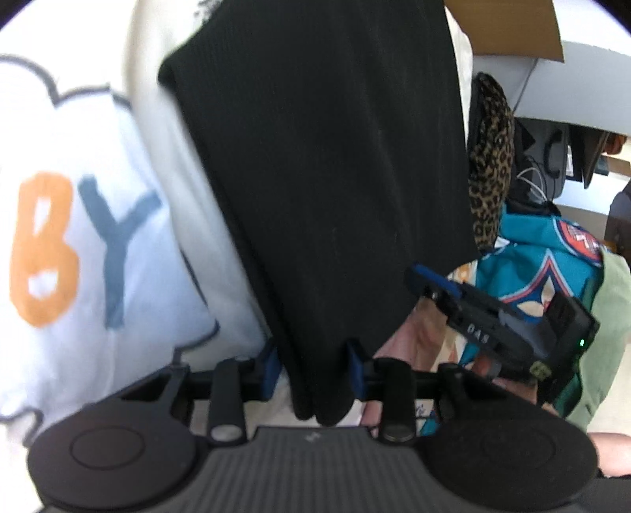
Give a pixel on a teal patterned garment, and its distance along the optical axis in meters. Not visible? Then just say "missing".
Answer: (533, 261), 0.427 m
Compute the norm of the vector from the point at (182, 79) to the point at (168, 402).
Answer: 0.109 m or so.
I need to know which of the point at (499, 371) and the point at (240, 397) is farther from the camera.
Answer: the point at (499, 371)
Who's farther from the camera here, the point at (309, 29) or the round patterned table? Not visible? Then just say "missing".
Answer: missing
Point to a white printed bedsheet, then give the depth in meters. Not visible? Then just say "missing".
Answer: (79, 236), 0.071 m
